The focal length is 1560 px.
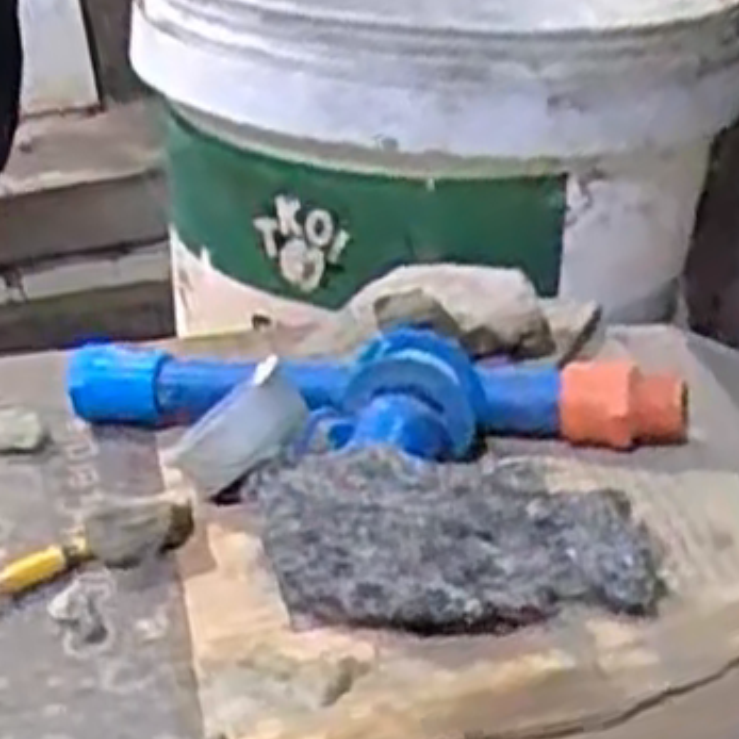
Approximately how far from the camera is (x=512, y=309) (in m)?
0.537

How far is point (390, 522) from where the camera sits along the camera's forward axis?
0.430 m

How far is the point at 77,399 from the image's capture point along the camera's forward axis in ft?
1.808

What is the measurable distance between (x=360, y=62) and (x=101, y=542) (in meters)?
0.296

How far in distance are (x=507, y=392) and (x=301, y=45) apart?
264 mm

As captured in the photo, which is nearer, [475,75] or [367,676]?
[367,676]

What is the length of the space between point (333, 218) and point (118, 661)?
12.62 inches

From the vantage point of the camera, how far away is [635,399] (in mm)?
472

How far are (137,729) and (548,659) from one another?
0.108m

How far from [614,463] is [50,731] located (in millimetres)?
192

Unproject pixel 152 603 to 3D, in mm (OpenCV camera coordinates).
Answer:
(-63, 68, 451)

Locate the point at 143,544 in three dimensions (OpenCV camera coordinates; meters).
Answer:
(-0.068, 0.053, 0.472)

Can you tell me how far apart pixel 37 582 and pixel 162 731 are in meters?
0.089

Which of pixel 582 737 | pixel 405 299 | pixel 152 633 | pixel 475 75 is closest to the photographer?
pixel 582 737

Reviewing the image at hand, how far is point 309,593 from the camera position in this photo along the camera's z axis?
0.436 meters

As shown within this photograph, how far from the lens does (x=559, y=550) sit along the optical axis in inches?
16.29

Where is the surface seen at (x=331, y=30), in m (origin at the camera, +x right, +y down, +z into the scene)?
(-0.017, -0.146, 0.678)

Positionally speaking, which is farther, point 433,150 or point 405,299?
point 433,150

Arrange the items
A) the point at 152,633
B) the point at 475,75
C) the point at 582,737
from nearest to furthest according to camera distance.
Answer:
1. the point at 582,737
2. the point at 152,633
3. the point at 475,75

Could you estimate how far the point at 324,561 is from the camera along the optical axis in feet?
1.428

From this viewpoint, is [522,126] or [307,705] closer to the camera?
[307,705]

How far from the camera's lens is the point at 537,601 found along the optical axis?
40.8cm

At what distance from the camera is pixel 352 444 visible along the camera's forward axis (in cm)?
46.6
